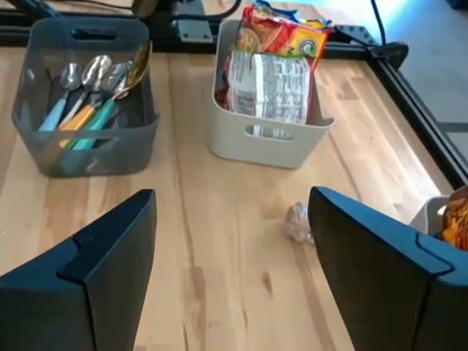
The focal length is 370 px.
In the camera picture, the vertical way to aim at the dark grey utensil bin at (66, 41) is up.
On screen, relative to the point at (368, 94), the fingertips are lower.
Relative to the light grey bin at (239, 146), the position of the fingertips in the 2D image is lower.
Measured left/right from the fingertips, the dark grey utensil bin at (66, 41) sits 19.3cm to the left.
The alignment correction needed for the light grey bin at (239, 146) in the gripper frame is 2.7cm to the right and 9.4cm down.
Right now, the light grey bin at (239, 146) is 31.7cm from the gripper tips.
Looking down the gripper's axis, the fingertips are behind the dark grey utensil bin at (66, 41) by 39.9cm.
